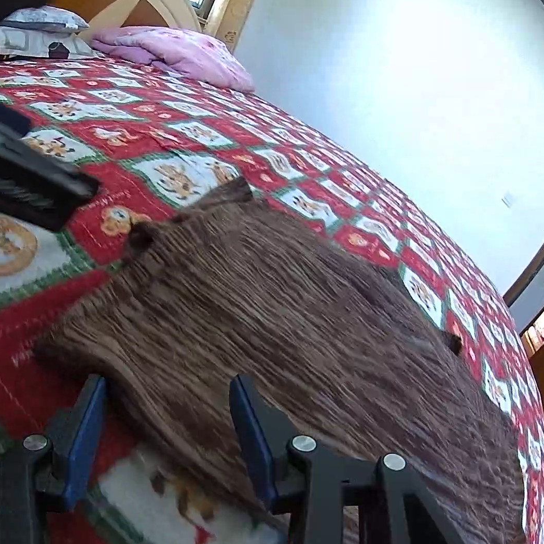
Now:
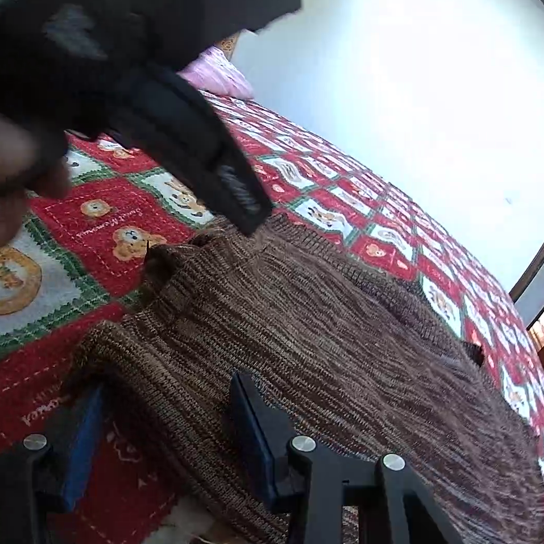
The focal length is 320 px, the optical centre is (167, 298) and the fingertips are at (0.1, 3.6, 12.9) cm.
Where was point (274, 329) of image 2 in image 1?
[238, 296]
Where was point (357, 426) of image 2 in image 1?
[315, 388]
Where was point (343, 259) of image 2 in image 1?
[319, 243]
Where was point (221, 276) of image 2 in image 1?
[193, 250]
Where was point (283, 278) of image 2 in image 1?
[254, 255]
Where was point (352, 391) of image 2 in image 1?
[312, 357]
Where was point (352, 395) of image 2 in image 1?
[312, 361]
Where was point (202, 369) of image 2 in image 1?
[170, 326]
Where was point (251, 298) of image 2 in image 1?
[219, 269]
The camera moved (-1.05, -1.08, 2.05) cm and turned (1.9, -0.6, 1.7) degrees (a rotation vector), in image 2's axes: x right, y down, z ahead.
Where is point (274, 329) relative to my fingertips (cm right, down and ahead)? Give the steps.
Same point in image 1: (238, 296)
Lens distortion: too large to triangulate
Estimated depth ≈ 14.7 cm
Right of the camera ≈ 5.1 cm
Down from the camera ≈ 1.5 cm
From the fingertips = (right, down, depth) - fingertips = (5.1, 1.5, 14.7) - (0.1, 3.6, 12.9) = (5.0, -2.1, 1.8) cm
Is that point where the fingertips would close? no
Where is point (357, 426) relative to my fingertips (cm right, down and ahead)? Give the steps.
Same point in image 1: (315, 388)
Lens distortion: too large to triangulate
Estimated depth ≈ 11.6 cm
Right of the camera ≈ 8.5 cm
Down from the camera ≈ 5.7 cm
From the fingertips = (right, down, depth) - fingertips = (8.5, 5.7, 11.6) - (0.1, 3.6, 12.9) = (8.4, 2.1, -1.3) cm
Is that point where the fingertips would close? no
